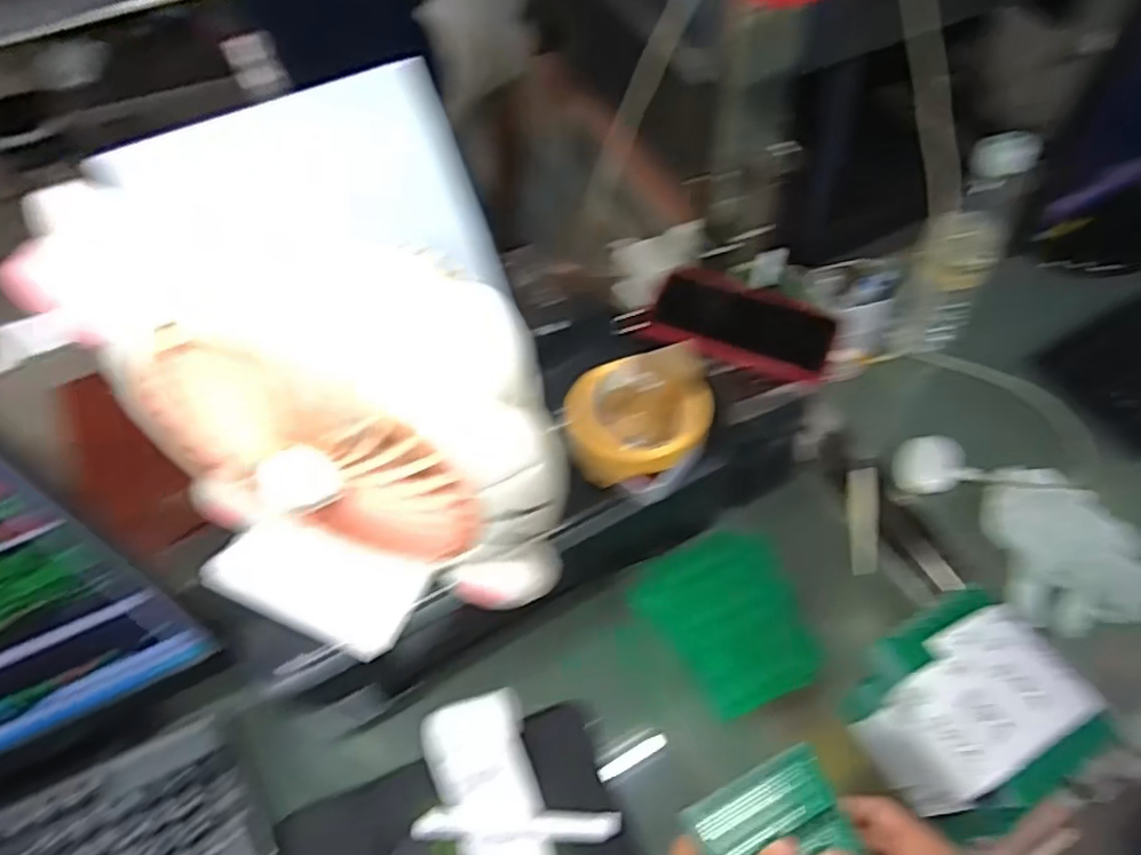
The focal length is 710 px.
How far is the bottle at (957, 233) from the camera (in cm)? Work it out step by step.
Endpoints: (1015, 130), (911, 354)
Actual size ~ 24.5 cm
Size in the image = sqrt((1015 - 911)**2 + (354 - 130)**2) = 247 px
Distance from the camera = focal length * actual size / size in the image = 710 * 24.5 / 247 = 70.4 cm
